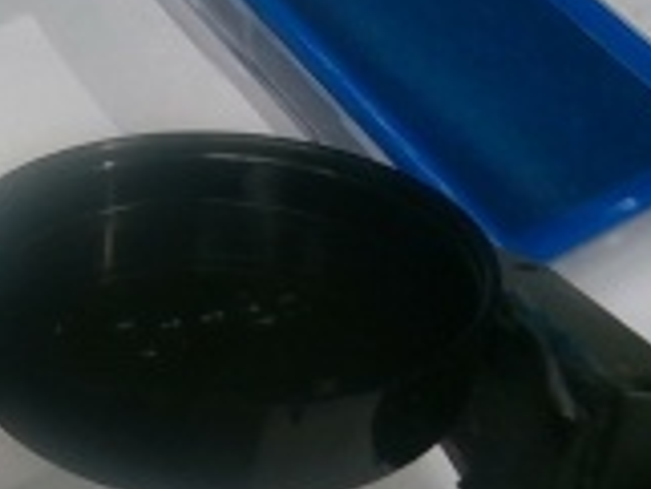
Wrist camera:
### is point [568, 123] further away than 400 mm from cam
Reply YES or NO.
NO

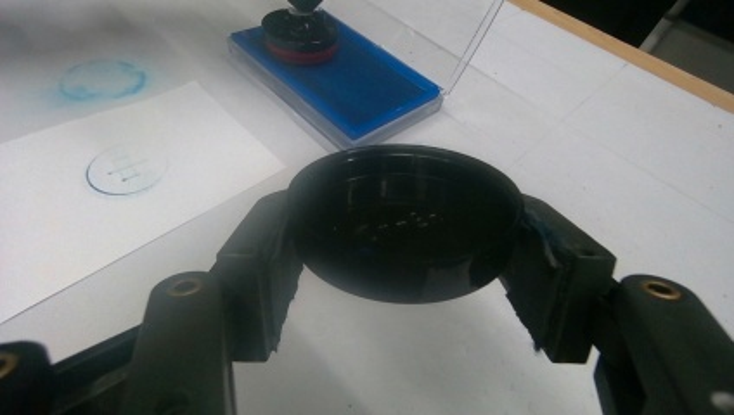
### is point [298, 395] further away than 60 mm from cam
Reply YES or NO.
YES

